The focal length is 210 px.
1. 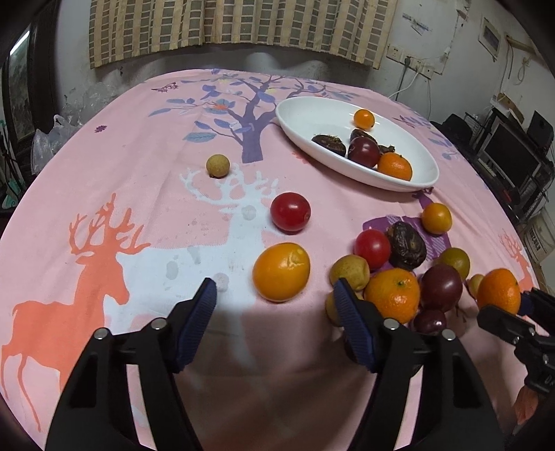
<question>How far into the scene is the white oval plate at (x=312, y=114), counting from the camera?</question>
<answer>roughly 31.9 centimetres</answer>
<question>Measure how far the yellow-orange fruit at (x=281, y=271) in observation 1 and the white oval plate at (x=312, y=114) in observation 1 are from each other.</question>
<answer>roughly 30.0 centimetres</answer>
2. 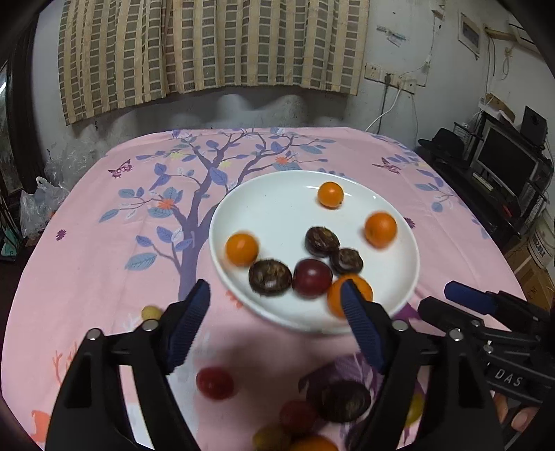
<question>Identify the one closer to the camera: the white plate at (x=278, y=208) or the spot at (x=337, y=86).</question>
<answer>the white plate at (x=278, y=208)</answer>
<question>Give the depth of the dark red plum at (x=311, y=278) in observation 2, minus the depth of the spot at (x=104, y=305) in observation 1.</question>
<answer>7.9 centimetres</answer>
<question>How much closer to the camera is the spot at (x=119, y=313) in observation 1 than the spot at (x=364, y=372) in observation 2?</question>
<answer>4.6 centimetres</answer>
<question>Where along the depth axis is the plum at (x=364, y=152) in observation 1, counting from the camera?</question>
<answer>roughly 21.2 centimetres</answer>
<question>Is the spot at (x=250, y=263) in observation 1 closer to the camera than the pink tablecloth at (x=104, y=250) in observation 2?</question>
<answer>yes</answer>
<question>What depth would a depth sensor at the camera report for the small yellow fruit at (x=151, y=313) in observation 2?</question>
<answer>roughly 17.0 centimetres</answer>
